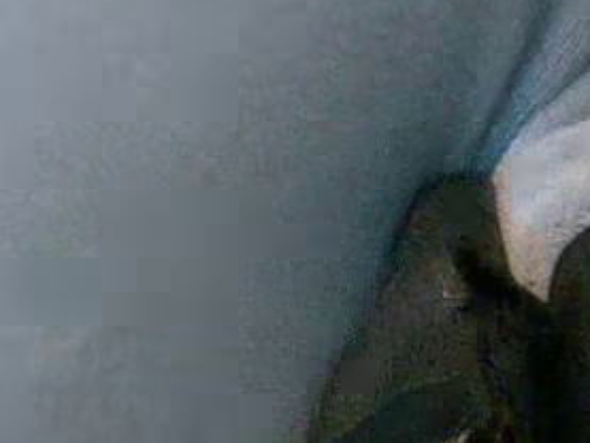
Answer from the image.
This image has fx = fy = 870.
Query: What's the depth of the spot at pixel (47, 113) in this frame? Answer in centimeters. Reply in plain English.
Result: The camera sees the spot at pixel (47, 113) at a depth of 8.8 centimeters.
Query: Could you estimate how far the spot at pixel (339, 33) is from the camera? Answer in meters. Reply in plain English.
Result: The distance from the camera to the spot at pixel (339, 33) is 0.089 meters.
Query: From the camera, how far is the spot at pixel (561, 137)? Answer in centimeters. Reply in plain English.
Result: The camera sees the spot at pixel (561, 137) at a depth of 9.0 centimeters.
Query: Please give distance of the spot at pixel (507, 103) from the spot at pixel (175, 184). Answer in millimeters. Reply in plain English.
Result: Straight-line distance, the spot at pixel (507, 103) to the spot at pixel (175, 184): 37 millimeters.
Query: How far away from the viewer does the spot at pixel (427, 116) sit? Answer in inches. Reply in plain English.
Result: The depth of the spot at pixel (427, 116) is 3.6 inches.
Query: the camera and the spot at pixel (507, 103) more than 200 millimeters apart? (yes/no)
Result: no
